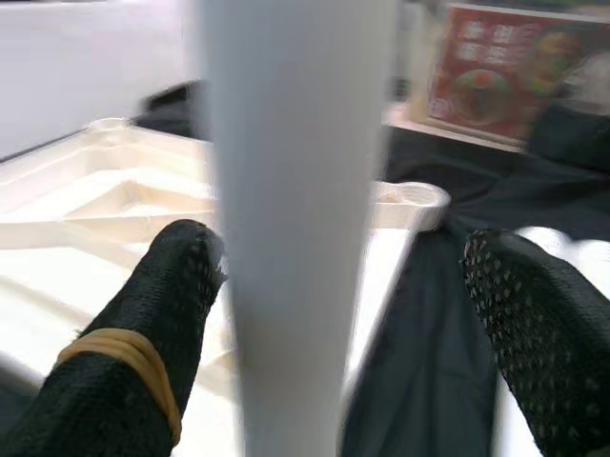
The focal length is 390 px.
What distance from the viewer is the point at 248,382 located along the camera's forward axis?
0.310 ft

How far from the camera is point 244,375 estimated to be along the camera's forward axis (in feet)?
0.310

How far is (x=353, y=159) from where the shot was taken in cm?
6.9

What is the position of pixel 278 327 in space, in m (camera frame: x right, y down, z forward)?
(-0.007, 0.023, 0.085)

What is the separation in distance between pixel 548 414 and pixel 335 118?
2.47 inches

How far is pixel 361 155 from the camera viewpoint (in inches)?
2.78

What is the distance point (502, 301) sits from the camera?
81 millimetres

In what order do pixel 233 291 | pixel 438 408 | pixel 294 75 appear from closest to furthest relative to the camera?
pixel 294 75 → pixel 233 291 → pixel 438 408

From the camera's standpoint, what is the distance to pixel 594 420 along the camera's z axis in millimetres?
59

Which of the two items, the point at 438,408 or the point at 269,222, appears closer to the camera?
the point at 269,222

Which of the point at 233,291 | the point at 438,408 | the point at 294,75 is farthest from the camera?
the point at 438,408

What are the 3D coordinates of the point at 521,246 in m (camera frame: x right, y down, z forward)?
(0.046, 0.005, 0.084)

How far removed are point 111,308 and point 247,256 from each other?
27 millimetres

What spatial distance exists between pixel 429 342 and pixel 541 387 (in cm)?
26.4

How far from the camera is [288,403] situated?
3.74 inches

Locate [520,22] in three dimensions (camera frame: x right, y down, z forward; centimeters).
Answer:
(29.0, -28.3, 53.4)

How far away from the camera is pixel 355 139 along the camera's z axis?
0.068 m

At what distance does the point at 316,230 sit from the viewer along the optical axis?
0.072 m

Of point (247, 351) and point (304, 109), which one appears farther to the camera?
point (247, 351)

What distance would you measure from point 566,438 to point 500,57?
0.621 metres

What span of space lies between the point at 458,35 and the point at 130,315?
0.654 m
